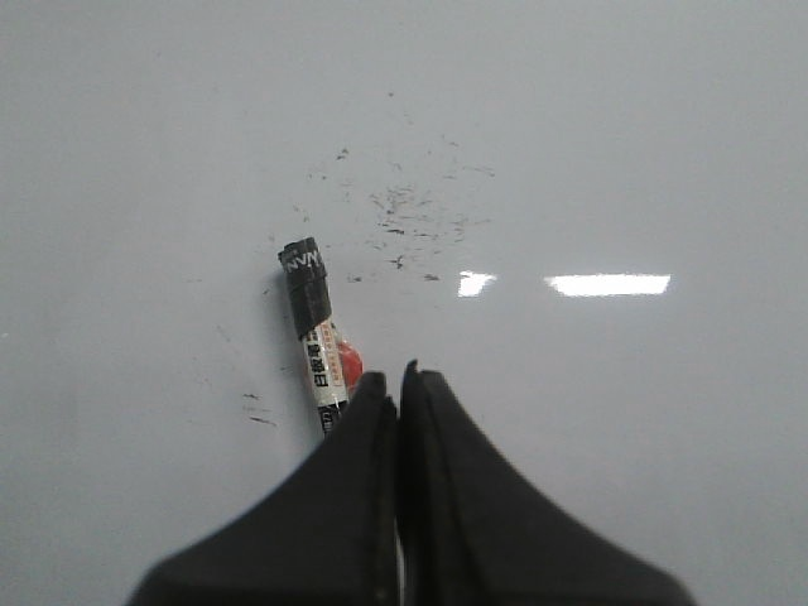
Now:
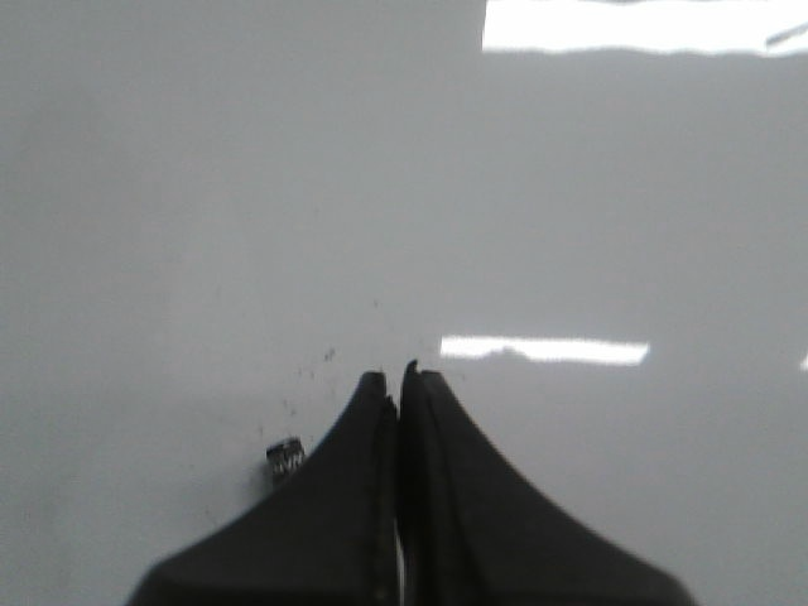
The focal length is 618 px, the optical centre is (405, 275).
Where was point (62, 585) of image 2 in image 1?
[69, 403]
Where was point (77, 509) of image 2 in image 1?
[80, 324]
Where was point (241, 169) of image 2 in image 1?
out of view
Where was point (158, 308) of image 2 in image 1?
[151, 108]
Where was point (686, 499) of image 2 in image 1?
[742, 289]
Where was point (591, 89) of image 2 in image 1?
out of view
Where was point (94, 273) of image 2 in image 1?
[78, 72]
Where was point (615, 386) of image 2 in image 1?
[662, 172]
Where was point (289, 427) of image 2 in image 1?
[302, 230]
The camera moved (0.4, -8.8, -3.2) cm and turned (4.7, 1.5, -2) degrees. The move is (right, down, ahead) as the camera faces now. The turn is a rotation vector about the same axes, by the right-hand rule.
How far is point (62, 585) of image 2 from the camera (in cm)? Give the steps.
In image 1: (69, 403)
Lens distortion: small
Without the rotation = (69, 403) rotated by (-4.7, -1.5, 2) degrees = (35, 447)
Parallax in y = 447 - 585 = -138 px
Pixels from centre = 447 - 275 = 172 px
Depth = (focal length * move down - pixels from centre * move ahead) / parallax = (618 * (-8.8) - 172 * (-3.2)) / (-138) = (-5438.4 - (-550.4)) / (-138) = -4888 / (-138) = 35.4 cm
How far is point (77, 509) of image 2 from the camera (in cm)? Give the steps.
In image 1: (80, 324)
Lens distortion: small
Without the rotation = (80, 324) rotated by (-4.7, -1.5, 2) degrees = (53, 365)
Parallax in y = 365 - 509 = -144 px
Pixels from centre = 365 - 275 = 90 px
Depth = (focal length * move down - pixels from centre * move ahead) / parallax = (618 * (-8.8) - 90 * (-3.2)) / (-144) = (-5438.4 - (-288)) / (-144) = -5150.4 / (-144) = 35.8 cm
